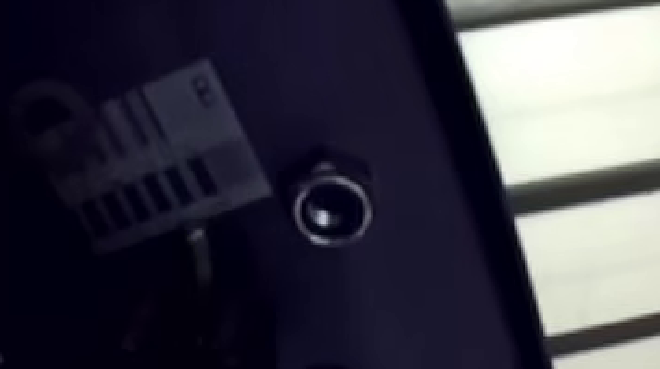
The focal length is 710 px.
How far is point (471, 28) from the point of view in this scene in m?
0.157

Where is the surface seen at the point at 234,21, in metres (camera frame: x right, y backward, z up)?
(-0.020, -0.150, 0.035)

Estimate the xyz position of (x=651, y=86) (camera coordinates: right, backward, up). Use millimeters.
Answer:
(79, -161, 25)

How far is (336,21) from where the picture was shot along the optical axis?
15.0 cm

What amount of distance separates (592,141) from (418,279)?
0.183 feet

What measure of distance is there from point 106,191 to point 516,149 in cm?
9.9

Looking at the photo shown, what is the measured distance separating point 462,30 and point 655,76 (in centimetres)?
5.0

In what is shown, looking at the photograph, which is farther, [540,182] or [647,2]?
[540,182]

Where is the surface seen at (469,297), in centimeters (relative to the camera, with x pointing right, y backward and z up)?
(3.6, -18.0, -2.9)

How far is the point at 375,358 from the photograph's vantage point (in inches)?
7.41

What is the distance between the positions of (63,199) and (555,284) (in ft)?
0.429

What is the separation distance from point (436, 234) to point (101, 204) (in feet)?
0.270

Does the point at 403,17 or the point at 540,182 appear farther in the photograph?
the point at 540,182

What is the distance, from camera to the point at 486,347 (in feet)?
0.613

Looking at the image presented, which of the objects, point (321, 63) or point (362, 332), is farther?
point (362, 332)

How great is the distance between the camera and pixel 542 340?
16.0cm

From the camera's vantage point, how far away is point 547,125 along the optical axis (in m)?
0.165

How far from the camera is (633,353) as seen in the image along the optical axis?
0.197m

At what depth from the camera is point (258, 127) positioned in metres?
0.160

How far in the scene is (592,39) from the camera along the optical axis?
157mm
